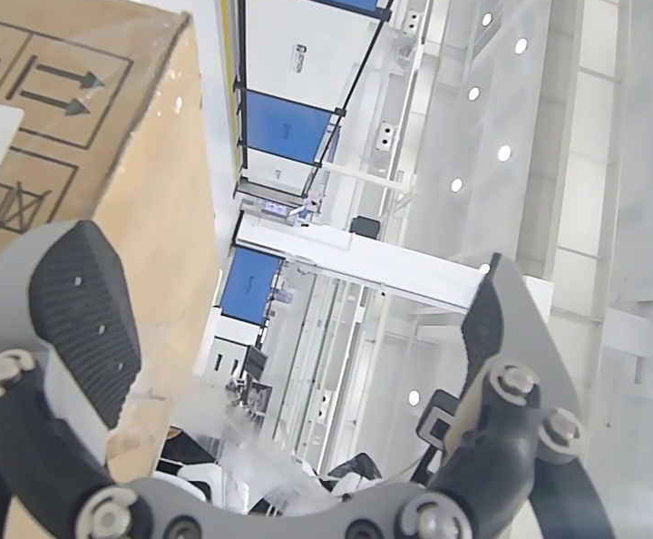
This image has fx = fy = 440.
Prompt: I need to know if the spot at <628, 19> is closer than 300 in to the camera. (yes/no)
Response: yes

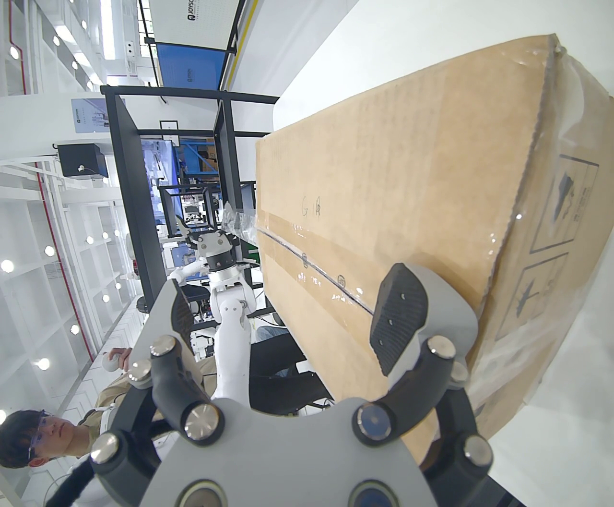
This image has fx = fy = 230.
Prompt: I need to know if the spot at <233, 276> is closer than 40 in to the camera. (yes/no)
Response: yes

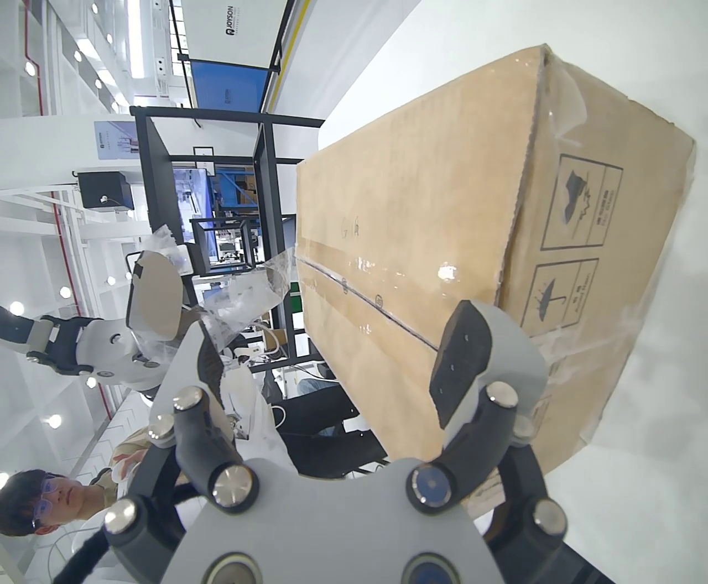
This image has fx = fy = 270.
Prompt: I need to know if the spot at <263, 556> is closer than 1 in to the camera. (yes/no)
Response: no

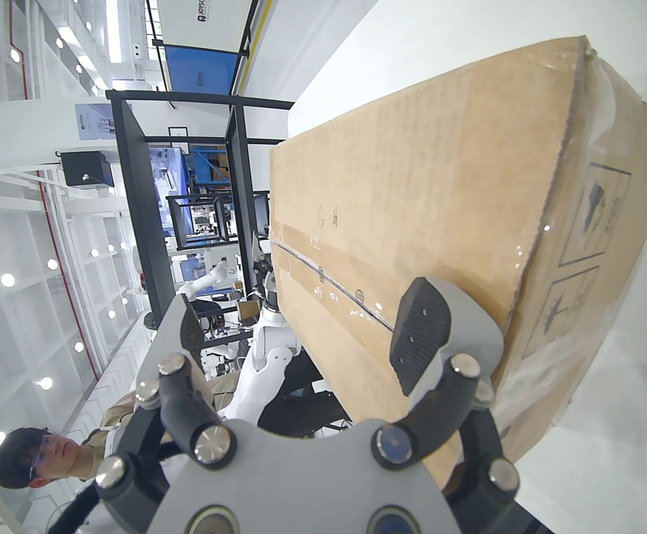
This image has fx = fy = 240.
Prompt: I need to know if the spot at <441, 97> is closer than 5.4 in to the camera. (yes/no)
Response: yes

